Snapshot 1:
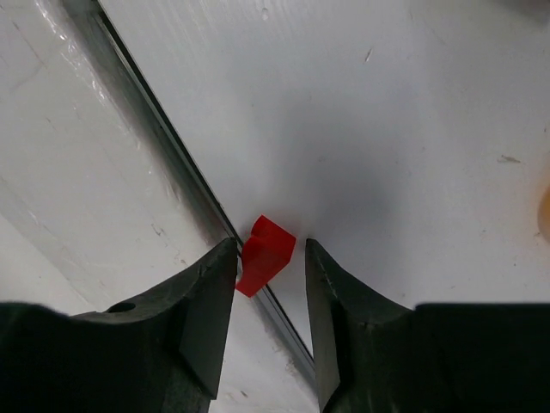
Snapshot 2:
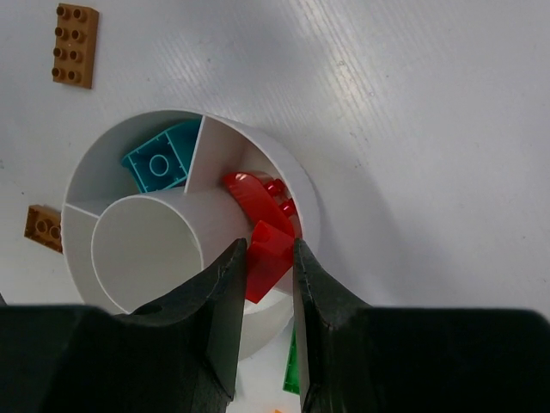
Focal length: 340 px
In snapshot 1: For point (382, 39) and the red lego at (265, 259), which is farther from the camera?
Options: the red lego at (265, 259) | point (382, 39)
the red lego at (265, 259)
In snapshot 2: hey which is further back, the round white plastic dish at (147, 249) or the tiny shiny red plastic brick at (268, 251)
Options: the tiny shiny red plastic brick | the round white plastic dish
the round white plastic dish
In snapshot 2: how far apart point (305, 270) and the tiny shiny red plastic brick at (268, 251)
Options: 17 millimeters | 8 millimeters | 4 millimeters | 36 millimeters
36 millimeters
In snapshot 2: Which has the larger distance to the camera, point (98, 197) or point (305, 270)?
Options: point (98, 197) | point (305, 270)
point (98, 197)
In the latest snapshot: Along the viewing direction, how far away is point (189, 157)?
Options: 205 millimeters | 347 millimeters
205 millimeters
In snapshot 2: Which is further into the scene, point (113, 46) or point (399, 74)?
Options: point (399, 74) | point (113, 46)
point (113, 46)
